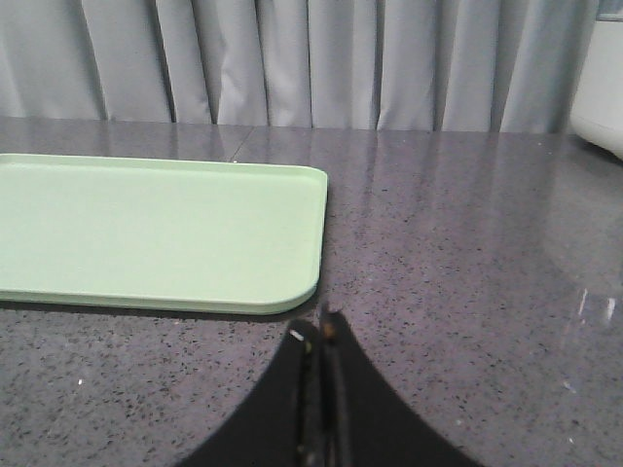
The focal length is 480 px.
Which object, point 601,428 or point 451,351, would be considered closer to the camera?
point 601,428

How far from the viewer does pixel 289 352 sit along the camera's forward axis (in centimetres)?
9.3

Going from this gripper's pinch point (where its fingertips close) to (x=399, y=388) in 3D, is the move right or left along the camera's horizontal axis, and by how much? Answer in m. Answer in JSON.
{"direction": "right", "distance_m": 0.041}

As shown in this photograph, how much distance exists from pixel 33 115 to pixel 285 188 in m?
0.515

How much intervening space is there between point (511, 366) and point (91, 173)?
1.425ft

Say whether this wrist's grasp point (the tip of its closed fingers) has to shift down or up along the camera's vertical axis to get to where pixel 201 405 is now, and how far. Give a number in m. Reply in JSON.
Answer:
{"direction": "down", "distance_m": 0.052}

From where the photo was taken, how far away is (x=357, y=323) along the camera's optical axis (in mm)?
279

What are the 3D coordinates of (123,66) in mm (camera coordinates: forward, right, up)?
(718, -275, 231)

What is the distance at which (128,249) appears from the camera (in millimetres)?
352

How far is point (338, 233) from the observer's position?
1.288 ft

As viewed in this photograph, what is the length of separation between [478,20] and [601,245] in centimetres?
40.5

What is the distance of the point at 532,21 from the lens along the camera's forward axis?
2.147ft

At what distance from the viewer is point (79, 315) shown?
0.925 ft

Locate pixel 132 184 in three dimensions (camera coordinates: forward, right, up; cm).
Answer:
(47.4, -17.3, 3.7)

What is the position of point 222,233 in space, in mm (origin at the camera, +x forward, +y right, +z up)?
(381, -68, -9)

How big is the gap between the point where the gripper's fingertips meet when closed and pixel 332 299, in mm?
187

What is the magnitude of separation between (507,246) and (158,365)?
0.892 feet

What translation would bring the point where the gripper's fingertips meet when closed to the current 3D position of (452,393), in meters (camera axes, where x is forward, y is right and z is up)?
(0.113, 0.065, -0.050)

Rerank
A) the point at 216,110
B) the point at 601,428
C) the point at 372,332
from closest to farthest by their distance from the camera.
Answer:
the point at 601,428 → the point at 372,332 → the point at 216,110

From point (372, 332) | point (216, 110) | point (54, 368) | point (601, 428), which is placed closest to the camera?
point (601, 428)

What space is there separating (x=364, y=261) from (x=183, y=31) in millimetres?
513

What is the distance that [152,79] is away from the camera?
727 millimetres

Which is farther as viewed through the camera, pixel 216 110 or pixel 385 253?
pixel 216 110

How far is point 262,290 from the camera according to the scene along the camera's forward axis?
0.306 metres

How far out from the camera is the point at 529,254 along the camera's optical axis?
0.365 meters

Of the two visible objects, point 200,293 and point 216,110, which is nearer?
point 200,293

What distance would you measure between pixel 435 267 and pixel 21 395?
0.258 meters
